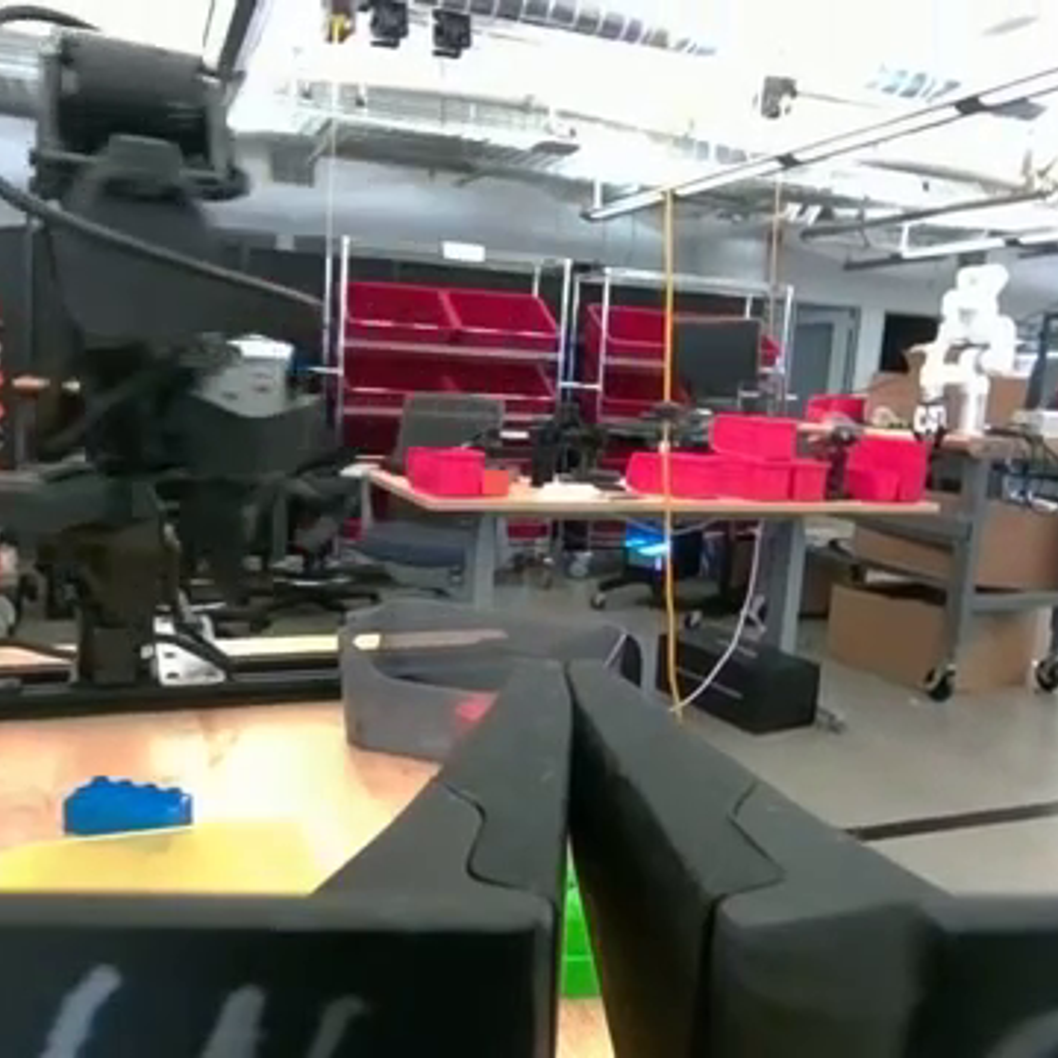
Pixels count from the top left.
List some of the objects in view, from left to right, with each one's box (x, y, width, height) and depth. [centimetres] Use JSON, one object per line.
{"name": "blue toy block", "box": [65, 776, 126, 62], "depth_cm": 52.3}
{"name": "gray plastic bin", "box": [338, 600, 303, 161], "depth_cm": 77.9}
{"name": "red plastic bin", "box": [344, 282, 112, 62], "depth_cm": 383.3}
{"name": "office chair", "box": [356, 394, 149, 200], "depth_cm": 339.1}
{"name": "red plastic bin", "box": [406, 447, 79, 50], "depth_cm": 259.4}
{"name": "red plastic bin", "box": [441, 288, 120, 65], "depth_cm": 396.8}
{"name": "red plastic bin", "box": [626, 453, 97, 47], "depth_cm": 281.2}
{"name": "red plastic bin", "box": [711, 414, 85, 47], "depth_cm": 284.7}
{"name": "red plastic bin", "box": [720, 456, 74, 47], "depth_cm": 283.6}
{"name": "red plastic bin", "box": [791, 458, 38, 45], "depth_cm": 286.9}
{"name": "cardboard box", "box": [826, 585, 217, 109], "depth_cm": 355.6}

